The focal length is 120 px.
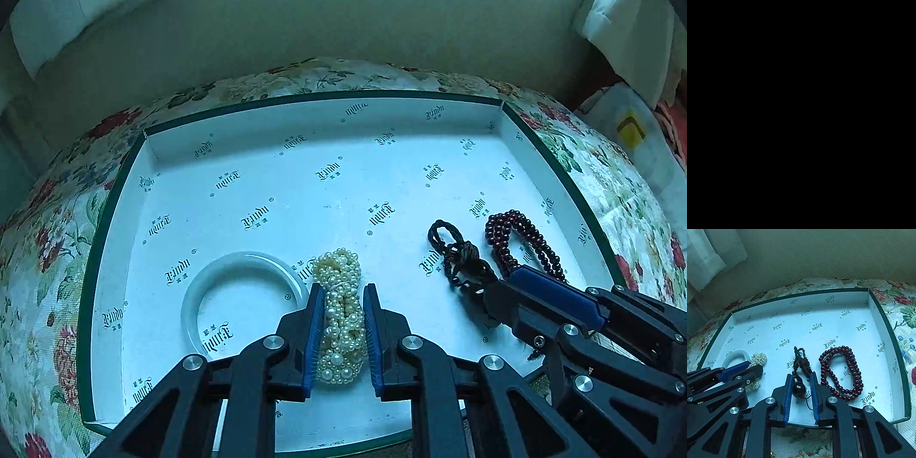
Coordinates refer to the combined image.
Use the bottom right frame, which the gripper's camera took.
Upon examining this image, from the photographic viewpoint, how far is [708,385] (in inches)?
4.34

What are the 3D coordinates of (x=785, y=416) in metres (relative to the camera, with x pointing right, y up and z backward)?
(-0.010, -0.045, -0.063)

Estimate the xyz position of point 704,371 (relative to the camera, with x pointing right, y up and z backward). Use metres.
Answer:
(-0.132, -0.037, -0.120)

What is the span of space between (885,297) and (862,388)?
0.825 ft

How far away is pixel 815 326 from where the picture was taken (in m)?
0.196

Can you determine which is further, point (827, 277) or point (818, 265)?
point (818, 265)

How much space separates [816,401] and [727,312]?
510 mm

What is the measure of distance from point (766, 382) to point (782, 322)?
4.65 inches

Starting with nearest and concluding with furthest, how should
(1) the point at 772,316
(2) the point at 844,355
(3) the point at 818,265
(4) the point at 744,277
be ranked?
1. (2) the point at 844,355
2. (1) the point at 772,316
3. (3) the point at 818,265
4. (4) the point at 744,277

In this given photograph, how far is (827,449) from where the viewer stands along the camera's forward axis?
85mm

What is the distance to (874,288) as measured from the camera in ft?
0.864

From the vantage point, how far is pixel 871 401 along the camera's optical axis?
10.3 cm

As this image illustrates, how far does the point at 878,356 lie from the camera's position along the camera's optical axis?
133mm

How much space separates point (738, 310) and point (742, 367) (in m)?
0.180

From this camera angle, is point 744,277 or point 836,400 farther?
point 744,277

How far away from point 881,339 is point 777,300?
20.3cm

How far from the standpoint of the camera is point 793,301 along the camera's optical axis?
22.9 centimetres

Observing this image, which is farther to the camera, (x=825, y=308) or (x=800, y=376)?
(x=825, y=308)

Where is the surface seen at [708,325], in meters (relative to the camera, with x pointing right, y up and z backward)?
(-0.423, 0.084, -0.422)

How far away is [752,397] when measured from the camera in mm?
144

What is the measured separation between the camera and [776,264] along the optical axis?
1.226 feet

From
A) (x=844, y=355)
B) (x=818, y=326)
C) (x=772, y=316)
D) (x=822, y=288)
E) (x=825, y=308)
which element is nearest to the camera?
(x=844, y=355)

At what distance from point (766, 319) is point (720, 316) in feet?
1.084
